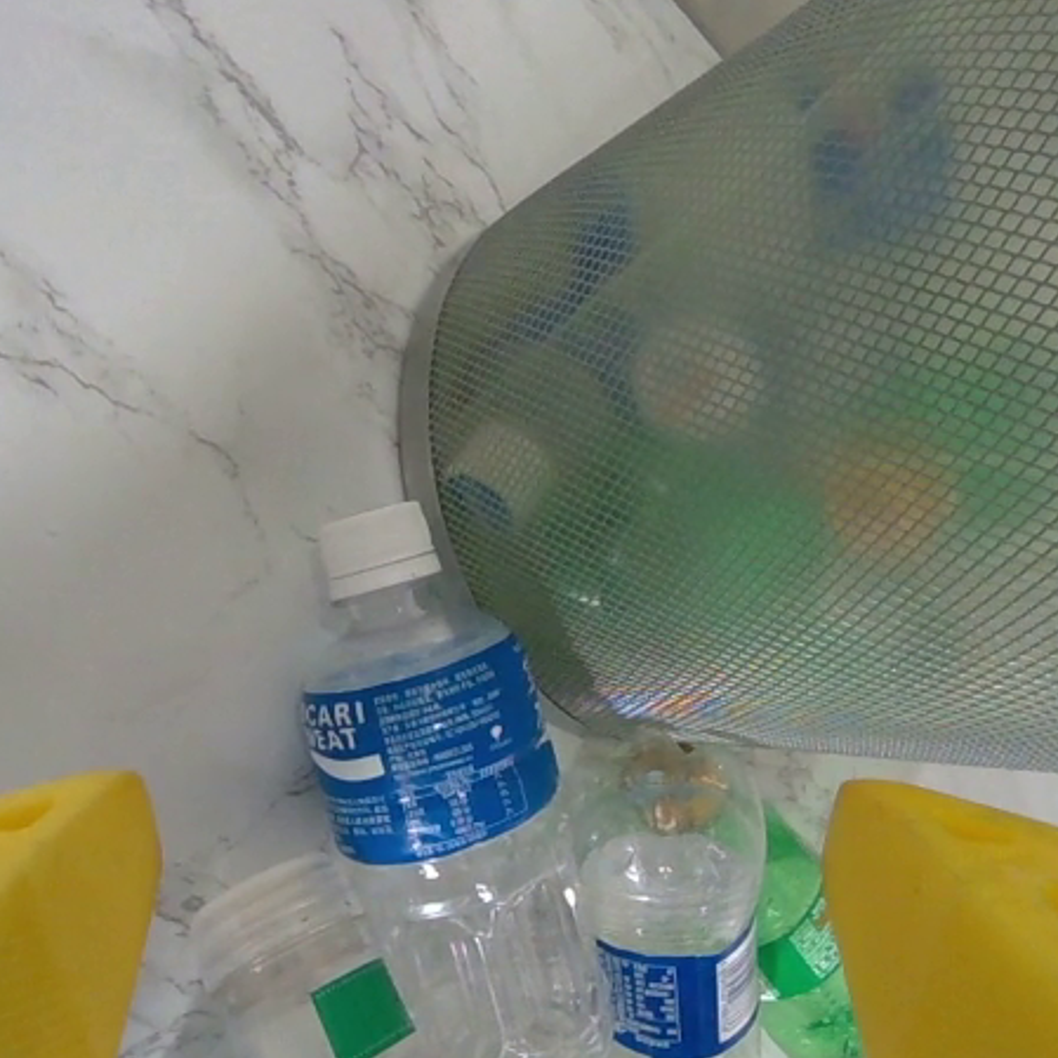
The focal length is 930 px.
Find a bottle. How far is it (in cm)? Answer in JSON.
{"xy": [434, 762], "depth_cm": 22.9}
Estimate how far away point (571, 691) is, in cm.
30.0
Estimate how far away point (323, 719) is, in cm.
23.8
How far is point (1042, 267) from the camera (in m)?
0.16
